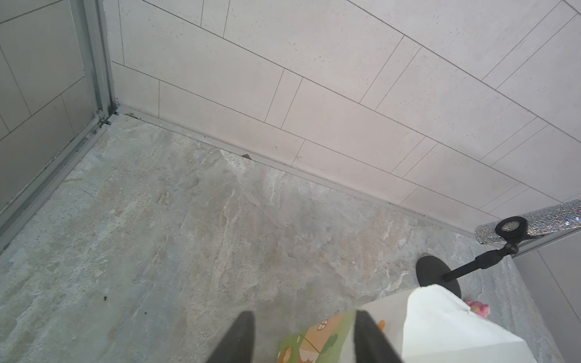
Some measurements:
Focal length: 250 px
Q: I want to know how far the point at (178, 6) is from the point at (311, 167). Answer in mm. Roughly is fine. Just the number.
A: 390
Q: Can you tell me whether the point at (259, 150) or the point at (57, 3) is closer to the camera?
A: point at (57, 3)
Q: I want to know how far the point at (65, 349) is from the camera. Answer in mm. Roughly is fine. Just the number.
A: 291
Q: Which one is closer up, the point at (178, 6) or the point at (23, 4)?
A: point at (23, 4)
Q: What is the depth value of the point at (287, 158)? Answer in mm. Roughly is fine. Just the number.
A: 606
Q: I'd like the distance from the camera to the point at (311, 167). Answer in mm. Roughly is fine. Just the number.
A: 621
Q: Using depth, how far is the point at (259, 150) from the point at (287, 158)? Answer in mm. Roughly is fine. Just the number.
A: 71
